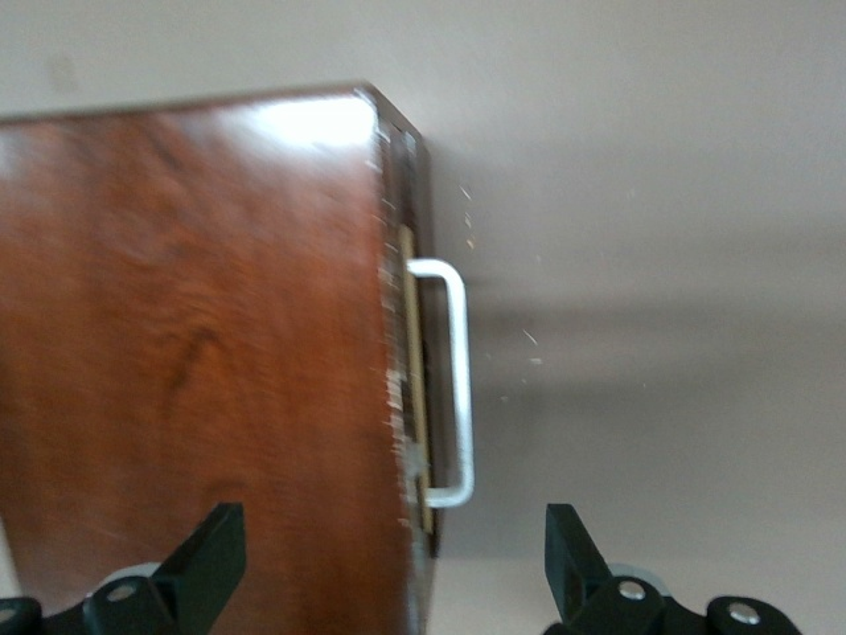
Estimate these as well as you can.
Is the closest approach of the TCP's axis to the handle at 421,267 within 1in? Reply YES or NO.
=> NO
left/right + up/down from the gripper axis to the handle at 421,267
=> Right by 0.3in, up by 3.2in
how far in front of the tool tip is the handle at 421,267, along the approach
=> Approximately 6.0in
